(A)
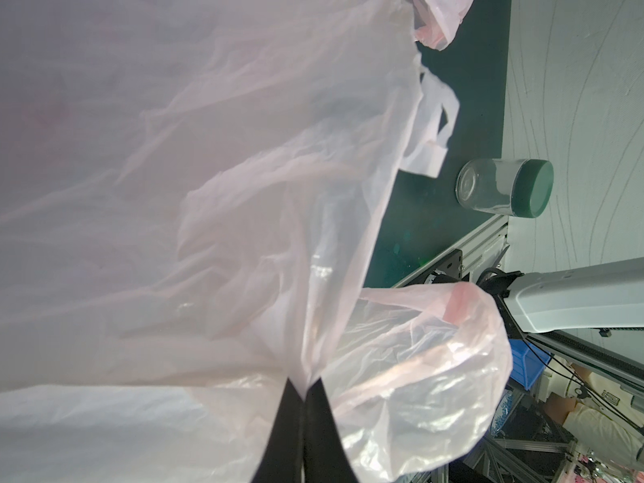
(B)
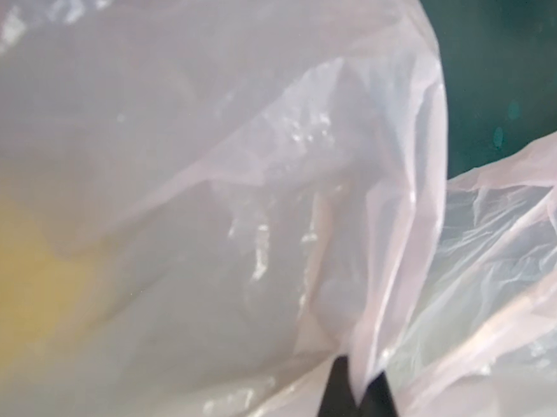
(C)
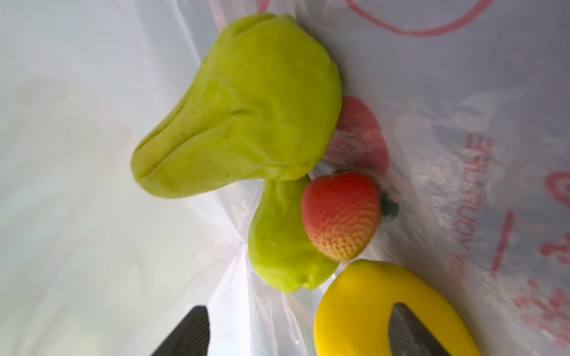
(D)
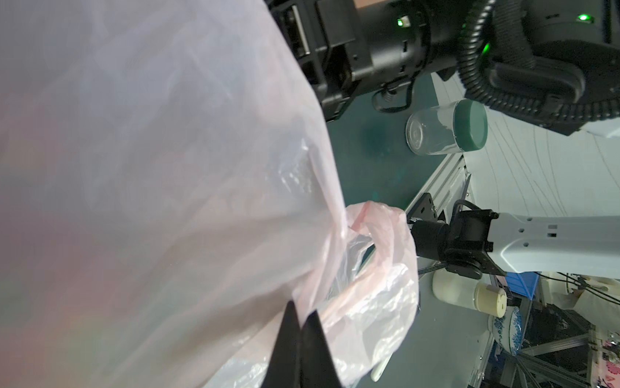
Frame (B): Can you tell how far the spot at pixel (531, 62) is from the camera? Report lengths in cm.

33.1 cm.

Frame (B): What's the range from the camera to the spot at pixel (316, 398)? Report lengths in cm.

18.0 cm.

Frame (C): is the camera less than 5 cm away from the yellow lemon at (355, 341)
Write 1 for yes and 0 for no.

0

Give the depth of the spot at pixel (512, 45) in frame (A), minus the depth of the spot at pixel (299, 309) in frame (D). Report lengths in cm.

42.7 cm.

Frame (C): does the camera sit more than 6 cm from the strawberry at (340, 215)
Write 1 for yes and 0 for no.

1

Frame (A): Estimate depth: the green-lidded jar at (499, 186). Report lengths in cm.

43.4 cm.

